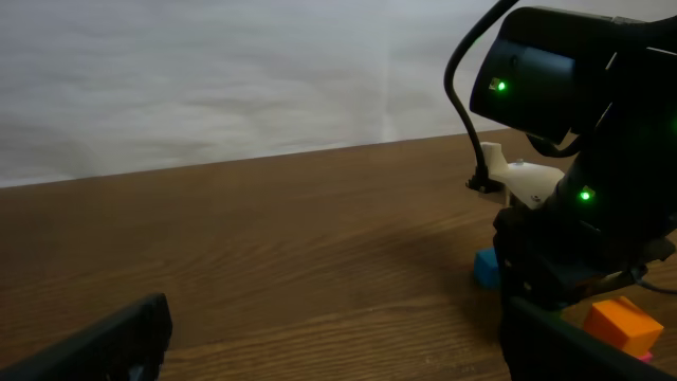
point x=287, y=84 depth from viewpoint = 0.58 metres
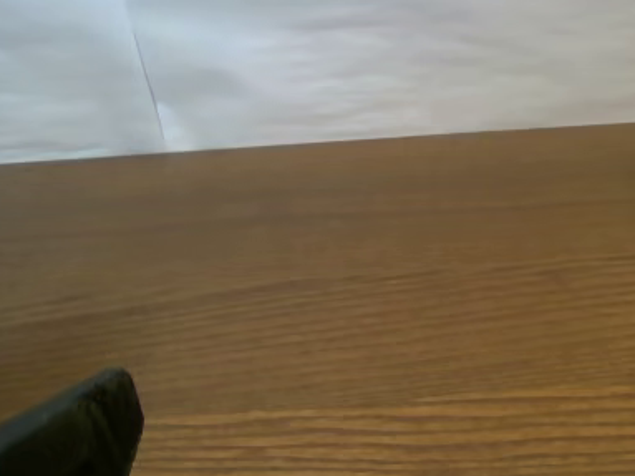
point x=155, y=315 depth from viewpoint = 0.41 metres
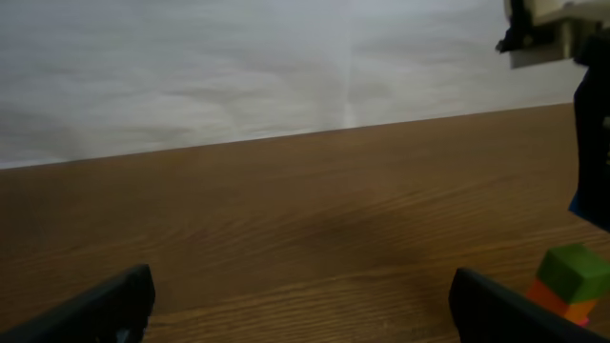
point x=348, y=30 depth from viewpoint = 0.58 metres
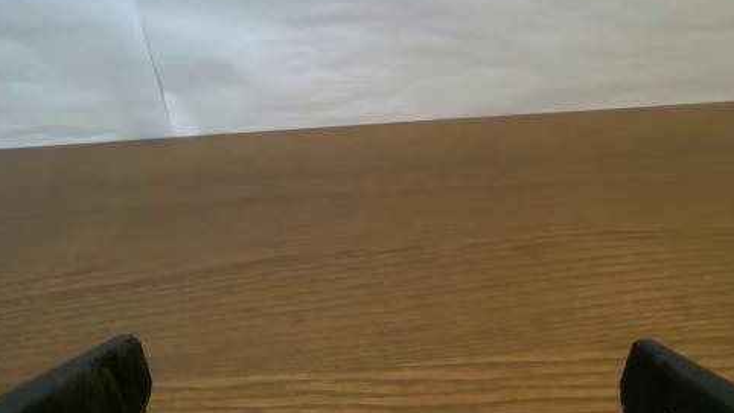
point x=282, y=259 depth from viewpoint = 0.41 metres
